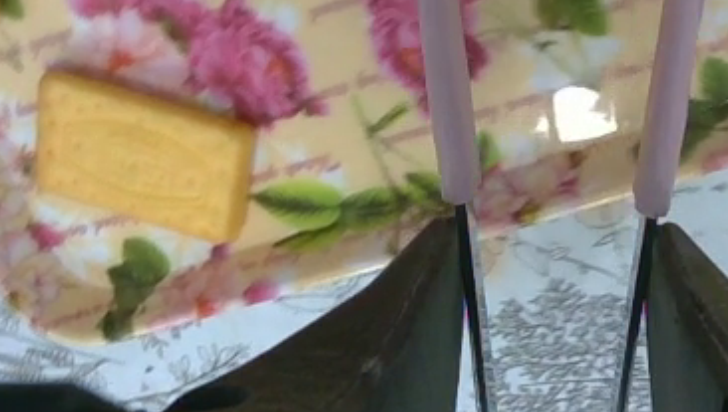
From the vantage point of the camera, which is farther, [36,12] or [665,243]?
[36,12]

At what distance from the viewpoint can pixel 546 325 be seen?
0.242m

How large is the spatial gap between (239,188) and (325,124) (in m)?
0.029

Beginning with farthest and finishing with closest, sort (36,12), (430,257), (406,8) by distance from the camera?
(36,12) → (406,8) → (430,257)

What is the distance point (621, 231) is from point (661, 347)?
11.2 cm

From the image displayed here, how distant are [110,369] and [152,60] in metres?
0.104

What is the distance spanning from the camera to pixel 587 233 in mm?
227

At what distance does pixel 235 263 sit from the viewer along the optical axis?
254 mm

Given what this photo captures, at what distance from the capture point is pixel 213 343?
0.905 feet

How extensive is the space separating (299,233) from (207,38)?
0.058m

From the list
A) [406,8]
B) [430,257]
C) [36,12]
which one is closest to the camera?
[430,257]

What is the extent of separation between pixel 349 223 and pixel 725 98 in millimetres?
105

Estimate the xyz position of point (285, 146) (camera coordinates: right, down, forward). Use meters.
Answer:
(-0.019, -0.016, 0.238)

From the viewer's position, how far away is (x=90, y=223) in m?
0.267

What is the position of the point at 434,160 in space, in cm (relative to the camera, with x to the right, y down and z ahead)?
(1.9, -1.2, 22.8)

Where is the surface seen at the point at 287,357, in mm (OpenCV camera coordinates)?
(-7, 15, 93)

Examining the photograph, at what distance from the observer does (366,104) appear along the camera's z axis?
8.90 inches

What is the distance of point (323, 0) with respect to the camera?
0.713 ft

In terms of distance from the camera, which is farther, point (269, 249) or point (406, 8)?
point (269, 249)

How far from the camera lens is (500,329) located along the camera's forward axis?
0.246 meters

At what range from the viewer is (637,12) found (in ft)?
0.643

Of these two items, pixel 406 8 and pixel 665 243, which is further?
pixel 406 8

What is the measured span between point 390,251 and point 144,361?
9.8cm
